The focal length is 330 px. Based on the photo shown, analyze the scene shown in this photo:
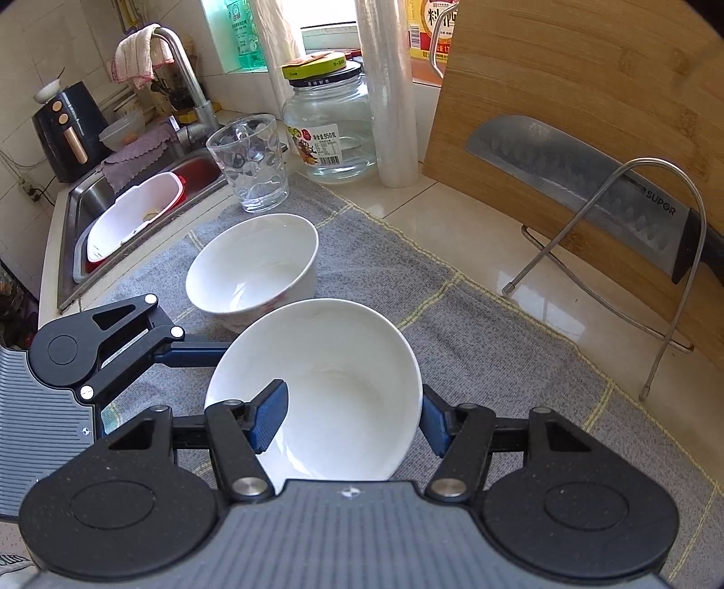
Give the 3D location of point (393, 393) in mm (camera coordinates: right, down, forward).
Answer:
(19, 37, 146)

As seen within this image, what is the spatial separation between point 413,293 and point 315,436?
0.148m

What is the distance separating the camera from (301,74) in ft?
0.952

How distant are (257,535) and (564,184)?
241 mm

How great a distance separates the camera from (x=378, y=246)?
0.986 ft

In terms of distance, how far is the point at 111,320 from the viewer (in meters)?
0.155

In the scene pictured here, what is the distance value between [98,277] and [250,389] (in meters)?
0.374

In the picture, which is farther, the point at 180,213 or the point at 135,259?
the point at 180,213

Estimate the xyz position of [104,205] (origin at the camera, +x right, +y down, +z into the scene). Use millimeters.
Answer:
(-704, -298, 737)

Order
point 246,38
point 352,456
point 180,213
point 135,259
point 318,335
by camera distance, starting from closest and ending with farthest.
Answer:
point 352,456, point 318,335, point 135,259, point 180,213, point 246,38

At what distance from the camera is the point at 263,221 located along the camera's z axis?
277 millimetres

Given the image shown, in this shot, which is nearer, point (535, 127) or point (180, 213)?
point (535, 127)

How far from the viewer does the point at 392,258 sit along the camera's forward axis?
0.946 ft

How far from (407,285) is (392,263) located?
27 millimetres

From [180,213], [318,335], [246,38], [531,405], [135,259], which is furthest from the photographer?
[246,38]

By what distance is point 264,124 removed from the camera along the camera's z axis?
1.113 feet

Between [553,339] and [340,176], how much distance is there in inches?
11.44

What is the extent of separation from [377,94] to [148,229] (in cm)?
34.2

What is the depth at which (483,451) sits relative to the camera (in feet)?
0.230

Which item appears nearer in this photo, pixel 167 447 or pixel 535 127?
pixel 167 447

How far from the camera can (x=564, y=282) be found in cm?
24.6

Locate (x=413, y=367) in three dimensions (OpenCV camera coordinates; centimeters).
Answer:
(2.6, 2.4, 13.7)

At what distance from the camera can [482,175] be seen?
0.231 m
